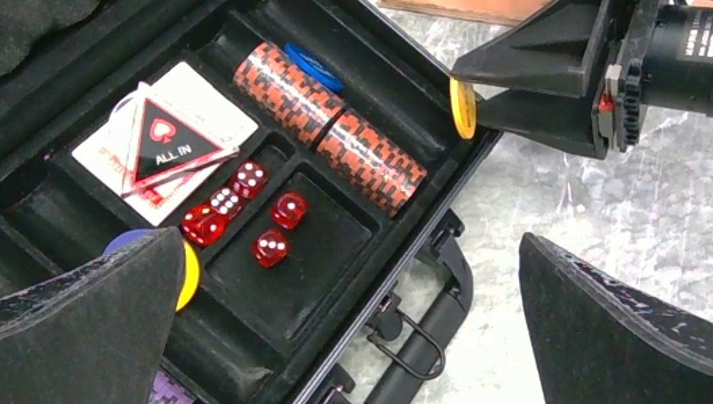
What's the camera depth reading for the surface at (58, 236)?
Looks like 33.6 centimetres.
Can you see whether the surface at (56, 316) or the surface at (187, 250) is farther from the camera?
The surface at (187, 250) is deeper.
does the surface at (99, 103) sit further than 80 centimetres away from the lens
No.
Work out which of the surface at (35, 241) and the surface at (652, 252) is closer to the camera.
Pretty sure it's the surface at (35, 241).
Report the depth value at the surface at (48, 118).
Around 32.3 centimetres.
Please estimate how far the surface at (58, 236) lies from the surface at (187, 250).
The distance is about 7.3 centimetres.
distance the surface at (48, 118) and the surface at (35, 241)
Straight line: 6.8 centimetres.
